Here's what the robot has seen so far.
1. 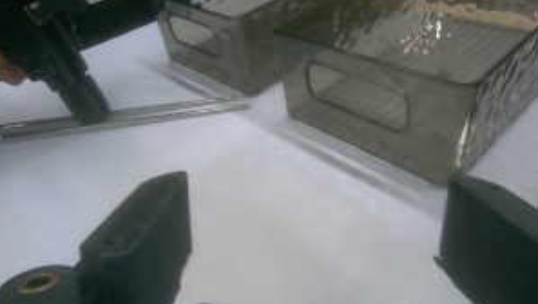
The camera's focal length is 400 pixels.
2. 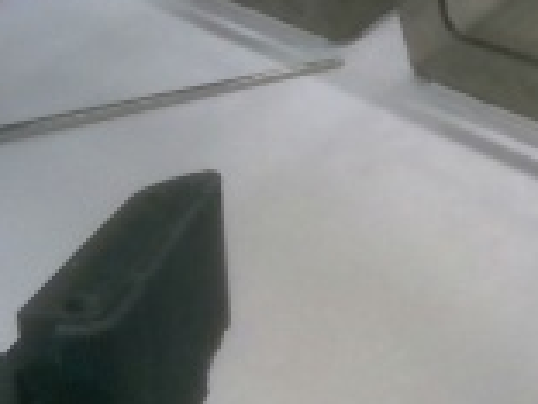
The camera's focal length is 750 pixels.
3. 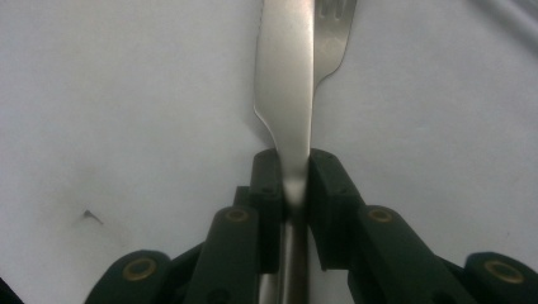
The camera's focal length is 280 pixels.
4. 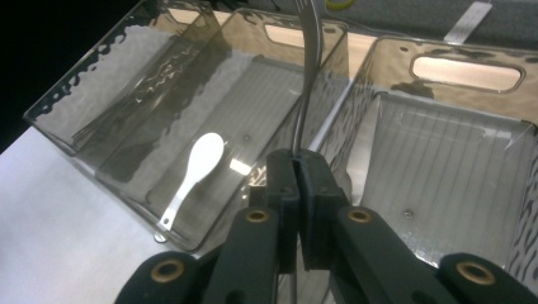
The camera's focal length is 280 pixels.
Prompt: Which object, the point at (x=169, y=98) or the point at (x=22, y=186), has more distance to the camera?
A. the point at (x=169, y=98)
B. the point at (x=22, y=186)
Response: B

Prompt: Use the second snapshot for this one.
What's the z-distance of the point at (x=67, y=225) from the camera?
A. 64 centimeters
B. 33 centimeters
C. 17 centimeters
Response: B

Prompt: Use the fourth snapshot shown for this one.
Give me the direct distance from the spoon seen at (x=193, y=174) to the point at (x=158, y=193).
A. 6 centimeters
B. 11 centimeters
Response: A

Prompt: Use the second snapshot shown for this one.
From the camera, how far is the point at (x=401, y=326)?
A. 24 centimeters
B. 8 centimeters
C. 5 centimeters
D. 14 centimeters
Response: A

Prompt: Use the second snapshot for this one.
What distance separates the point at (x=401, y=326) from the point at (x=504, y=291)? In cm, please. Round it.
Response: 3 centimeters

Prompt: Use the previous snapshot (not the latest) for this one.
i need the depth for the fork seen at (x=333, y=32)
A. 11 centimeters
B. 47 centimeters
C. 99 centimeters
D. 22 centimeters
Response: A

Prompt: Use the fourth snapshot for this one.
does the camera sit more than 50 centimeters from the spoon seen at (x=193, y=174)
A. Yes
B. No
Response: B

